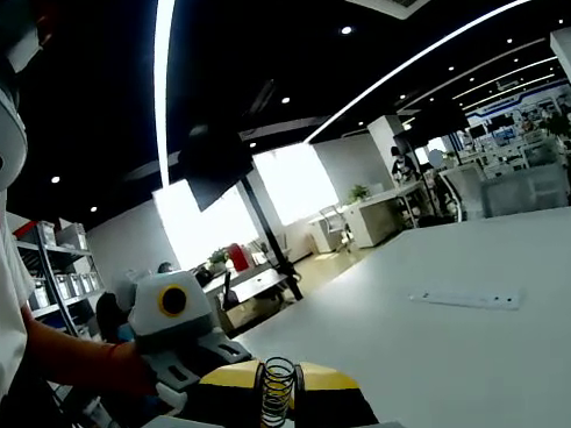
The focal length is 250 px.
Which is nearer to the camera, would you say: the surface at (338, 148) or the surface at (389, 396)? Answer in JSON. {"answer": "surface at (389, 396)"}
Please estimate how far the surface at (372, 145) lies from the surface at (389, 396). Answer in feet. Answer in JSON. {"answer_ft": 21.7}
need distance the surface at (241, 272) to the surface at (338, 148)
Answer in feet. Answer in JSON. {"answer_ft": 14.5}
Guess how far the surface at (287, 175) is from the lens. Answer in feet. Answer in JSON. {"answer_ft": 17.3}
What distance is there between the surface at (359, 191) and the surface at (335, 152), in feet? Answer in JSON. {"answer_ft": 5.1}
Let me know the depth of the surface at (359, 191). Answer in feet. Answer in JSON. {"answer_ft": 15.1}
